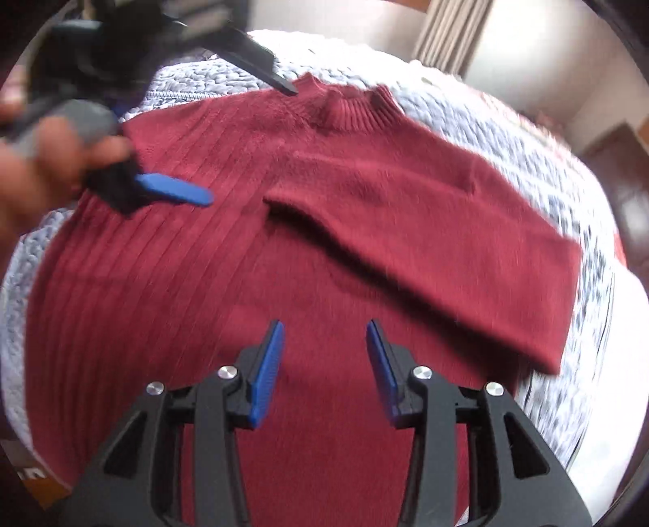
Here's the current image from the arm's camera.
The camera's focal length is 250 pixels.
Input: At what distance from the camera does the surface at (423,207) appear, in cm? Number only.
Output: 20.3
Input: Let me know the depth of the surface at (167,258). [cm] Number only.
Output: 16.2
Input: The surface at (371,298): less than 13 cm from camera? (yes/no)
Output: no
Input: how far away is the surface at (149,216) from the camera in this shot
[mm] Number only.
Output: 183
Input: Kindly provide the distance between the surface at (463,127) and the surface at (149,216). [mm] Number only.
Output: 354
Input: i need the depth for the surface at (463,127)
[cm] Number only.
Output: 23.5
